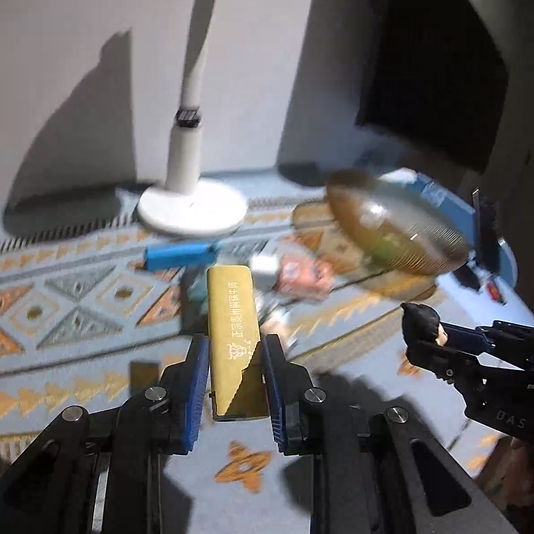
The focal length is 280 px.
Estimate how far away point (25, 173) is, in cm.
31.7
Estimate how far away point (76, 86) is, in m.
0.277
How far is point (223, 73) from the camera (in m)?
0.354
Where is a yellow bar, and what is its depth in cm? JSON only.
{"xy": [237, 387], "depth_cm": 10.5}
